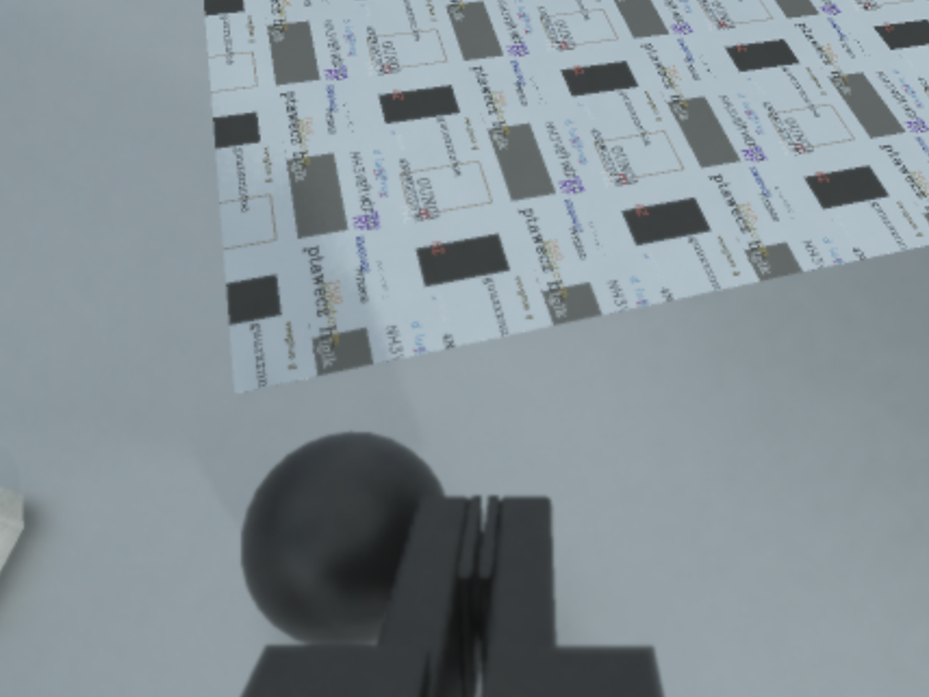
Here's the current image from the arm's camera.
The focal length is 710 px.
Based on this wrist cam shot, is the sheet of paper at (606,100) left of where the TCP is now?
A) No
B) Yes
A) No
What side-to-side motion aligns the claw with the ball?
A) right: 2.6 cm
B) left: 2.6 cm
B) left: 2.6 cm
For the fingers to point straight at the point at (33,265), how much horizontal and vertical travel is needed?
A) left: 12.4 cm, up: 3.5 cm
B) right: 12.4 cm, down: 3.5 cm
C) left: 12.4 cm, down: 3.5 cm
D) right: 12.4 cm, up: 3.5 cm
A) left: 12.4 cm, up: 3.5 cm
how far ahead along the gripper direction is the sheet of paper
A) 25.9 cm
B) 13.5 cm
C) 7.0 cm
B) 13.5 cm
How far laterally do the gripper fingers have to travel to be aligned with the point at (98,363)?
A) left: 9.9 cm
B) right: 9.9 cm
A) left: 9.9 cm
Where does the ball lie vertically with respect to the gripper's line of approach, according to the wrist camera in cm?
up: 0.7 cm
